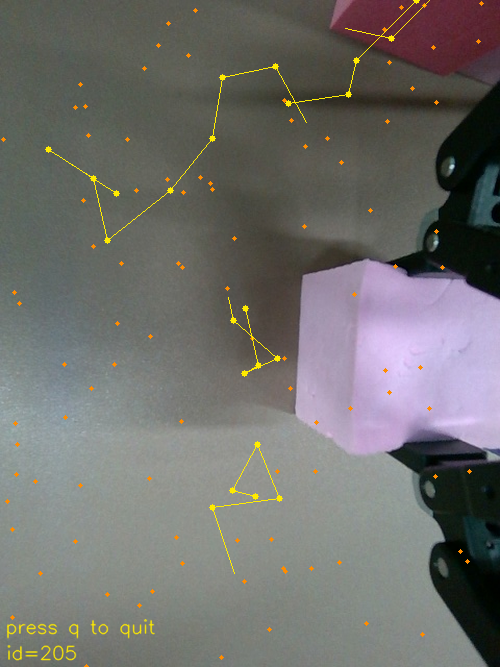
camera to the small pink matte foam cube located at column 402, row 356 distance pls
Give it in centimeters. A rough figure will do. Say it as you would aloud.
thirteen centimetres
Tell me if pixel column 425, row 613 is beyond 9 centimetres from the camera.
yes
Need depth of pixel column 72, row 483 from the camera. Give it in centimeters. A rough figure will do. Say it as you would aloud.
sixteen centimetres
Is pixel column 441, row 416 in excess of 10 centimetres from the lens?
yes
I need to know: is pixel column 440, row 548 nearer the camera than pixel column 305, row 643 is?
yes
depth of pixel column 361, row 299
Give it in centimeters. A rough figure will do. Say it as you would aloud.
thirteen centimetres
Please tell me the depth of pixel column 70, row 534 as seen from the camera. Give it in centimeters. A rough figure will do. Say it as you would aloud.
sixteen centimetres
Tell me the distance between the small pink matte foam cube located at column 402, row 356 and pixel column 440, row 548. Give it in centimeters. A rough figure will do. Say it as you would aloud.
five centimetres
